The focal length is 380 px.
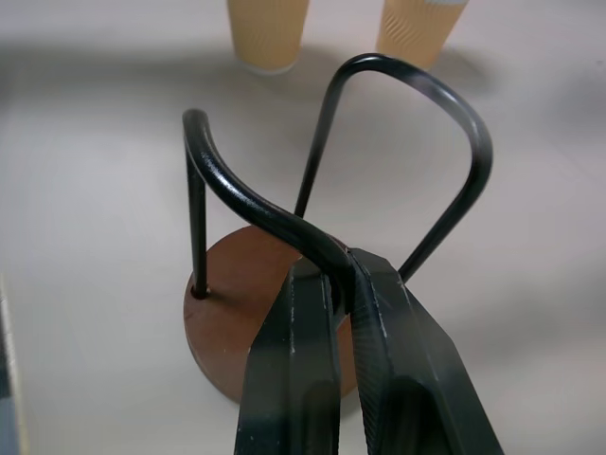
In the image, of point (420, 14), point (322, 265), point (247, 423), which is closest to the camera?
point (247, 423)

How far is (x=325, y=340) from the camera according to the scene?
0.212ft

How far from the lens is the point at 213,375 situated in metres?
0.177

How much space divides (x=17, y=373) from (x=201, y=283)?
0.106 m

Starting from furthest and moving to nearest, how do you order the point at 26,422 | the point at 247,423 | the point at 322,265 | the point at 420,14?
1. the point at 420,14
2. the point at 26,422
3. the point at 322,265
4. the point at 247,423

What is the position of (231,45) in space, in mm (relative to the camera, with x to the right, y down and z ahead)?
(-60, -164, 334)

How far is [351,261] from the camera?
8.4cm

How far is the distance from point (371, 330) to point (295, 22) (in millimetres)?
282

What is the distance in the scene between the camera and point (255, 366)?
2.50 inches

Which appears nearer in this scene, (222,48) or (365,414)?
(365,414)

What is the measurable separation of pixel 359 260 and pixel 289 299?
0.065ft

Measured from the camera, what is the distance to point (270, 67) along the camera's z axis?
0.316 metres

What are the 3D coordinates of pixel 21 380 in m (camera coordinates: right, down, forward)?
(-0.138, 0.076, 0.184)

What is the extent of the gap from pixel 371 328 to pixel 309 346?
1.2 cm

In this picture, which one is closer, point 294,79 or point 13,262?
point 13,262

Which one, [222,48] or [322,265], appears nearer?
[322,265]

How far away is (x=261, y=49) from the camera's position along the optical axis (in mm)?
301

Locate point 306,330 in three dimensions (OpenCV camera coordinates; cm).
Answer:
(0.1, 1.8, 6.7)

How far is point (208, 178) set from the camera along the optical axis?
7.8 centimetres

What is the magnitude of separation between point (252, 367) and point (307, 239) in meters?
0.028

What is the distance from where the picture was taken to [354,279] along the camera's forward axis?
0.082m

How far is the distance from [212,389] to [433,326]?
0.145 m

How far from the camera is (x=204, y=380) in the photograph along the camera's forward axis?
18.4 centimetres
